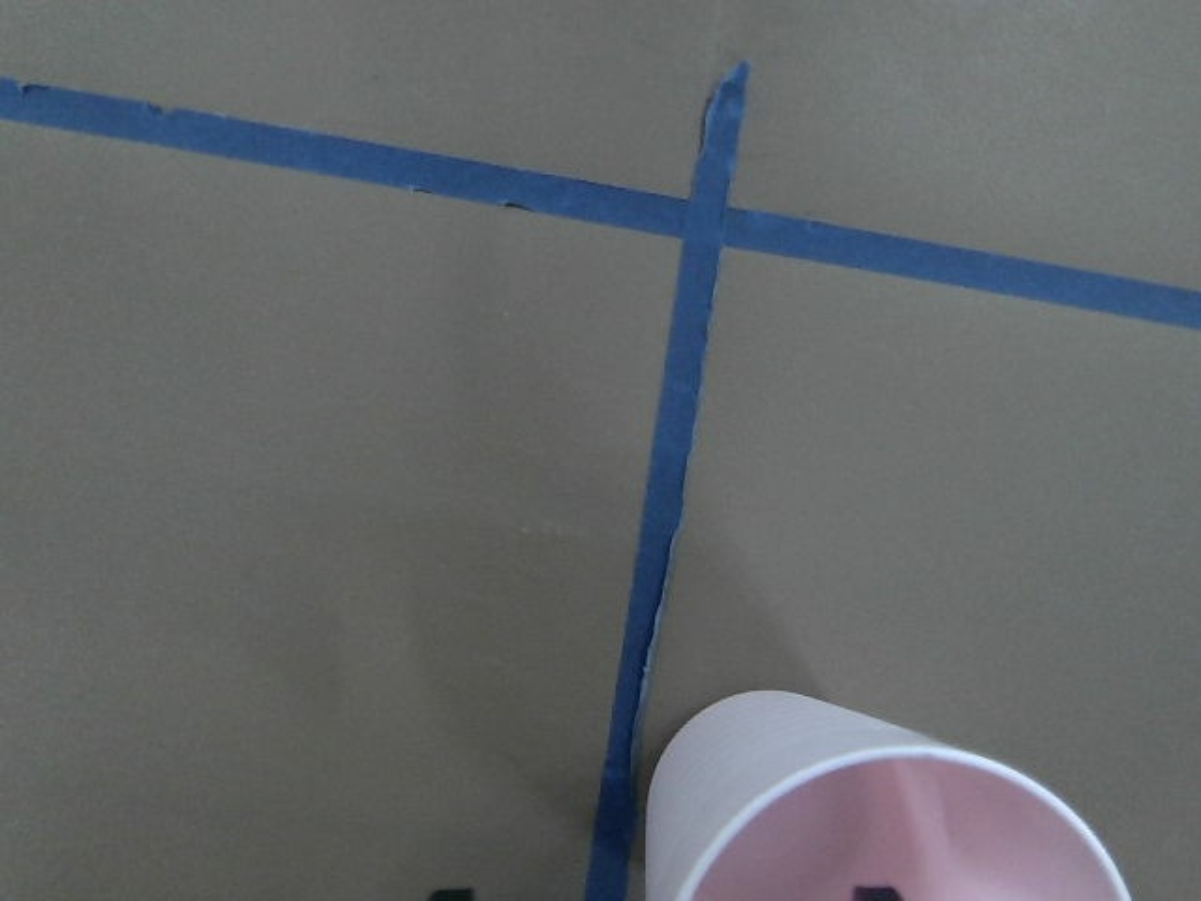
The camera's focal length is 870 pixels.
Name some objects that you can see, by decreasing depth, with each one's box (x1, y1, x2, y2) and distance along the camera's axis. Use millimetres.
blue tape: [726, 208, 1201, 328], 221 mm
blue tape: [585, 64, 749, 901], 219 mm
blue tape: [0, 79, 685, 237], 212 mm

